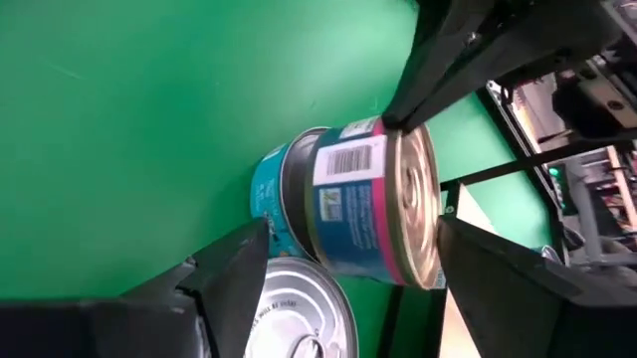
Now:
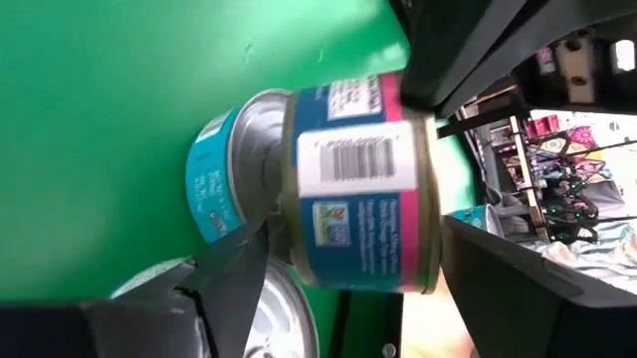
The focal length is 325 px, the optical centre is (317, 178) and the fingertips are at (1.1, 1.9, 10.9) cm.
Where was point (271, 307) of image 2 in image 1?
[317, 302]
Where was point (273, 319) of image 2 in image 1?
[320, 312]
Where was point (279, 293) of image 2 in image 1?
[324, 292]
